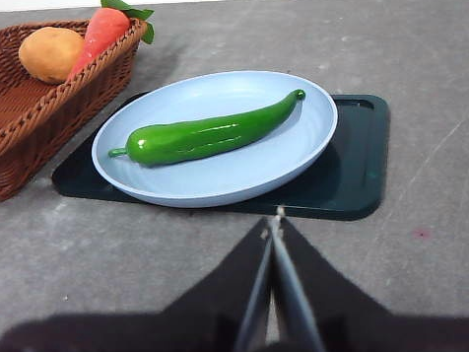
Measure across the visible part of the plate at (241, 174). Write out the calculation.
Physical size ≈ 18.6 cm
Edge pixels: (97, 169), (336, 109)
Size in the image = √((336 − 97)² + (169 − 109)²) = 246 px
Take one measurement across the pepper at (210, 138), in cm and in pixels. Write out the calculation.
Physical size ≈ 2.9 cm
Edge pixels: (205, 118), (214, 154)
Size in the image = √((214 − 205)² + (154 − 118)²) = 37 px
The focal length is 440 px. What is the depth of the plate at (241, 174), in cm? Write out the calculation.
Distance = focal length × physical size ÷ size in the image = 440 × 18.6 ÷ 246 = 33.3 cm
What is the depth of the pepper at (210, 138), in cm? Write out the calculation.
Distance = focal length × physical size ÷ size in the image = 440 × 2.9 ÷ 37 = 34.5 cm
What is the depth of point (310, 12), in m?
0.667
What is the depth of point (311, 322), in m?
0.078
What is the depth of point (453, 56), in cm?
48.6
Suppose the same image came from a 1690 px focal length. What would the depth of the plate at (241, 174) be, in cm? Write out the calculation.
Distance = focal length × physical size ÷ size in the image = 1690 × 18.6 ÷ 246 = 127.8 cm
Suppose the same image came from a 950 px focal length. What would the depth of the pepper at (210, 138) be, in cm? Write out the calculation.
Distance = focal length × physical size ÷ size in the image = 950 × 2.9 ÷ 37 = 74.5 cm
